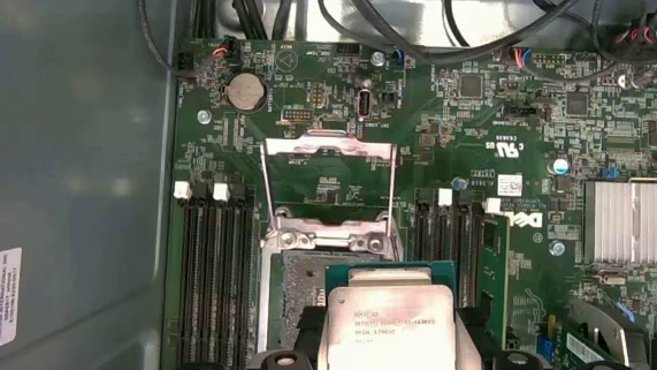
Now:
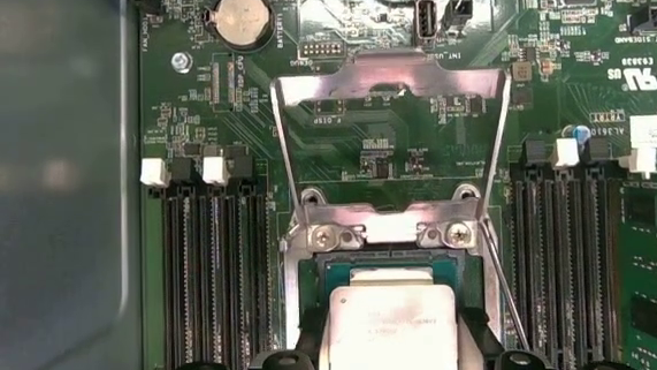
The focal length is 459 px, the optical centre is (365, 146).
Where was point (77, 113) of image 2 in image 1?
[139, 151]
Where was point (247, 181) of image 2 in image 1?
[241, 200]
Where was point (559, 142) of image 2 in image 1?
[441, 190]
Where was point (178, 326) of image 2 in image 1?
[189, 291]
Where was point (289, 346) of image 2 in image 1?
[261, 309]
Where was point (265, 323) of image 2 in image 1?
[246, 293]
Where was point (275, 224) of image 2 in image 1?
[258, 228]
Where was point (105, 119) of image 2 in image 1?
[153, 153]
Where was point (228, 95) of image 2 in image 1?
[233, 140]
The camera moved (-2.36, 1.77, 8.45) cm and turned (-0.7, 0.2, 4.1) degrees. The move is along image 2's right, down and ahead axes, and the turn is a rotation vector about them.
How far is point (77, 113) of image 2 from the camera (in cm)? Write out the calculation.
In image 1: (139, 151)
Lens distortion: small
With the camera's turn undone = (139, 151) rotated by (0.7, -0.2, -4.1) degrees = (138, 162)
Shift in x = 138 - 77 = 61 px
Pixels from centre = 138 - 365 = -227 px
Depth = (focal length × move right - pixels from centre × move ahead) / shift = (459 × (-2.36) - (-227) × 8.45) / 61 = (-1083.24 - (-1918.15)) / 61 = 834.91 / 61 = 13.7 cm
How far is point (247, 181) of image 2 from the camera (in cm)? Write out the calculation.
In image 1: (241, 200)
Lens distortion: small
With the camera's turn undone = (241, 200) rotated by (0.7, -0.2, -4.1) degrees = (243, 203)
Shift in y = 203 - 181 = 22 px
Pixels from centre = 203 - 146 = 57 px
Depth = (focal length × move down - pixels from centre × move ahead) / shift = (459 × 1.77 - 57 × 8.45) / 22 = (812.43 - 481.65) / 22 = 330.78 / 22 = 15.0 cm
